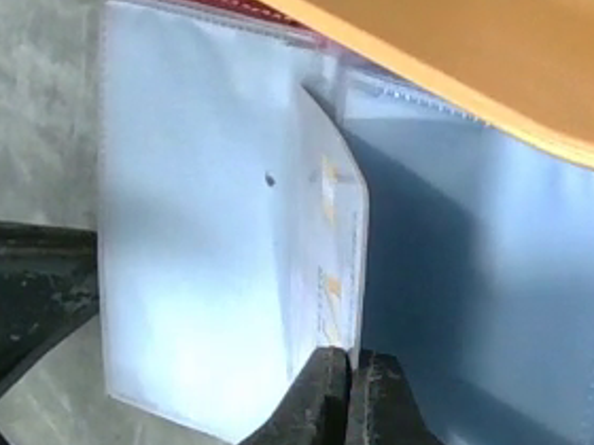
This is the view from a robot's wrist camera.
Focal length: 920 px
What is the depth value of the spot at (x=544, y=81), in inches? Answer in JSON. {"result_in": 3.5}
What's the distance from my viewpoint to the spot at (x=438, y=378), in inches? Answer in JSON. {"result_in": 5.6}
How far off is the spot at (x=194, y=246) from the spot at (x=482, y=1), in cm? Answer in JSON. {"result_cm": 10.3}
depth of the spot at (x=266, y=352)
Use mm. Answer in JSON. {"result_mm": 193}
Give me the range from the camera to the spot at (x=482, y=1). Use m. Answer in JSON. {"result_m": 0.109}
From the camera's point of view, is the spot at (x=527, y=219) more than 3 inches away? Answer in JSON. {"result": true}
